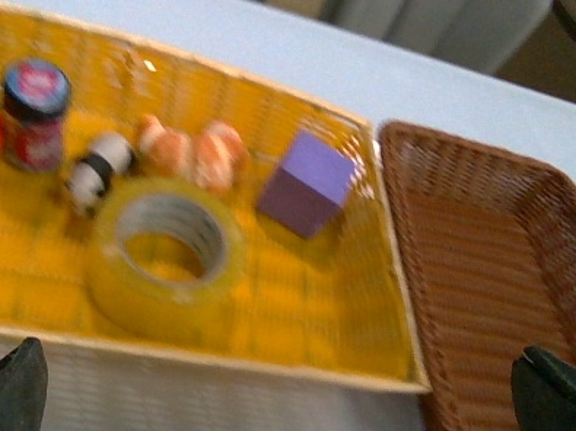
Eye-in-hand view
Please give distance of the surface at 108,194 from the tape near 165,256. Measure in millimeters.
approx 66 mm

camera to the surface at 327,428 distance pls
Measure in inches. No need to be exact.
Around 16 in.

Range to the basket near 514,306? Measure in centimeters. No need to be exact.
Looks like 58 cm.

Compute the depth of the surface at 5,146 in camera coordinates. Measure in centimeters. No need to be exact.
It's roughly 42 cm from the lens.

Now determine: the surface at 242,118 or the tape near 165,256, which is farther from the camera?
Farther: the surface at 242,118

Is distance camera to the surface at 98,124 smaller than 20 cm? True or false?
False.

